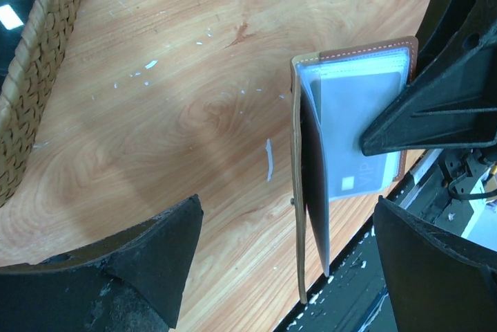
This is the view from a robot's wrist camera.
In image terms, to be aligned with the gripper, the basket at (17, 108) must travel to the right.
If the basket at (17, 108) were picked up and set down at the card holder at (348, 81), it would have traveled across the image to the right.
